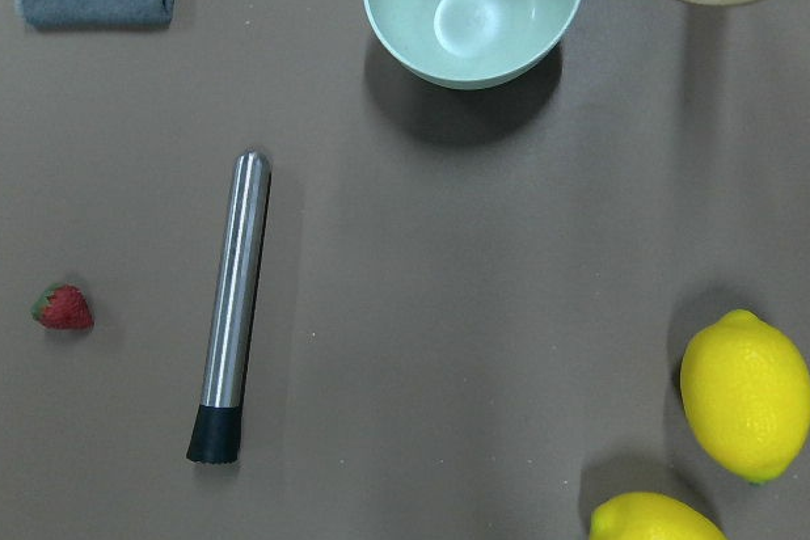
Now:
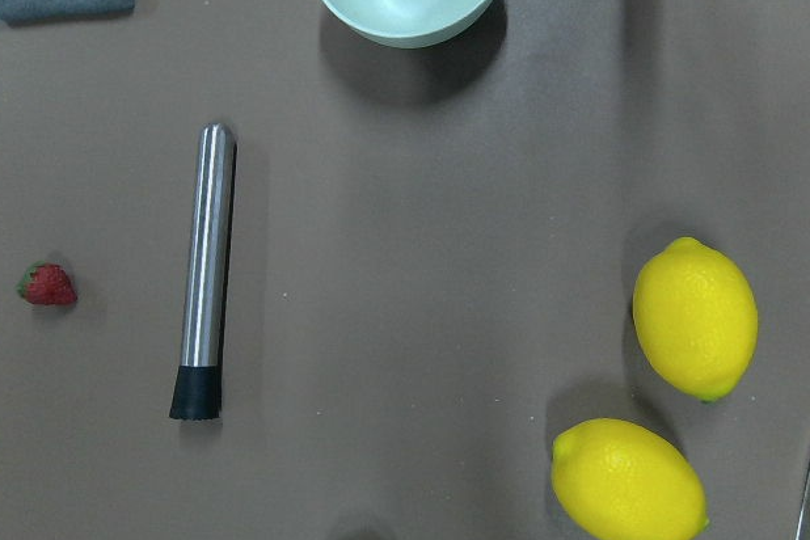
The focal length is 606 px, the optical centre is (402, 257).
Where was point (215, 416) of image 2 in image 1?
[234, 458]
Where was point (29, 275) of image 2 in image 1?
[46, 299]
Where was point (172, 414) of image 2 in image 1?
[190, 455]
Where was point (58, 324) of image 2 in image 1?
[72, 348]
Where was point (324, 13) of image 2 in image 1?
[372, 44]
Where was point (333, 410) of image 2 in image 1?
[358, 460]
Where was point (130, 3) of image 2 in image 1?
[167, 17]
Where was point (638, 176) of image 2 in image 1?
[690, 238]
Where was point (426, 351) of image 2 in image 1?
[459, 405]
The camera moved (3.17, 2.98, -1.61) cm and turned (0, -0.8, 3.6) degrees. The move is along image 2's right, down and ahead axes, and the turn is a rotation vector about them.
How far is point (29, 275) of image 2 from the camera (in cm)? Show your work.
In image 1: (46, 299)
Lens distortion: small
Corrected for the turn = (46, 299) rotated by (0, 0.8, -3.6) degrees = (61, 320)
Shift in y = 320 - 275 = 45 px
Pixels from centre = 320 - 257 = 63 px
Depth = (focal length × move down - pixels from centre × move ahead) / shift = (606 × 2.98 - 63 × (-1.61)) / 45 = (1805.88 - (-101.43)) / 45 = 1907.31 / 45 = 42.4 cm
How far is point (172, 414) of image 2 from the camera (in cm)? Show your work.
In image 1: (190, 455)
Lens distortion: small
Corrected for the turn = (190, 455) rotated by (0, 0.8, -3.6) degrees = (212, 467)
Shift in y = 467 - 414 = 53 px
Pixels from centre = 467 - 257 = 210 px
Depth = (focal length × move down - pixels from centre × move ahead) / shift = (606 × 2.98 - 210 × (-1.61)) / 53 = (1805.88 - (-338.1)) / 53 = 2143.98 / 53 = 40.5 cm
